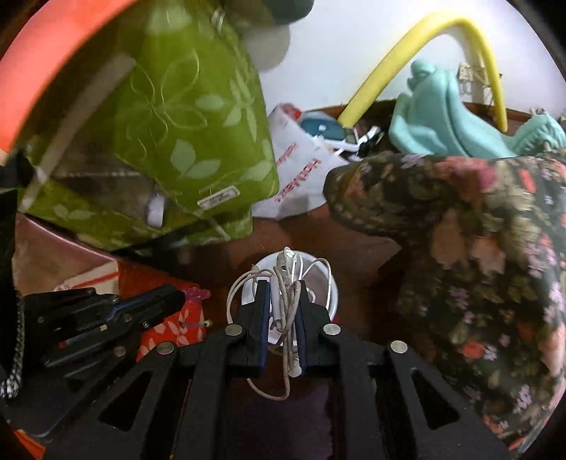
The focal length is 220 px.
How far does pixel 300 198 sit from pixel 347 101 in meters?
0.420

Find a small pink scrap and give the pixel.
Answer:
[196, 293]

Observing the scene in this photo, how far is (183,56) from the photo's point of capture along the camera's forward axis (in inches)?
4.56

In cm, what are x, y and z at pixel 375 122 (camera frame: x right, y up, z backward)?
(36.5, 40.8, -66.7)

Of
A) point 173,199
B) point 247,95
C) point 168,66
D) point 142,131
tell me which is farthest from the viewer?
point 173,199

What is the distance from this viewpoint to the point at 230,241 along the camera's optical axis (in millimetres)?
684

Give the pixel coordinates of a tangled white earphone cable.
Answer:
[284,279]

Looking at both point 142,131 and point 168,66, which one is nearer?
point 168,66

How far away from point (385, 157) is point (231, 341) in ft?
0.729

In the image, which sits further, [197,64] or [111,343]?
[197,64]

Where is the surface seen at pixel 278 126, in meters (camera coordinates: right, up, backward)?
(0.005, 0.249, -0.465)

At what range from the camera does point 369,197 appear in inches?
9.45

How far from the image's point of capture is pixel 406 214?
0.719ft

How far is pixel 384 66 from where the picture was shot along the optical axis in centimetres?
46.1

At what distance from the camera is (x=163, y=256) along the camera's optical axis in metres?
0.730

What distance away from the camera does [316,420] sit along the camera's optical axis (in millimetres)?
447

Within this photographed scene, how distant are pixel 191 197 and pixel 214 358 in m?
0.246

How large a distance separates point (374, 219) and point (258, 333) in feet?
0.796

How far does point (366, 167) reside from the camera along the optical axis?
0.746 ft
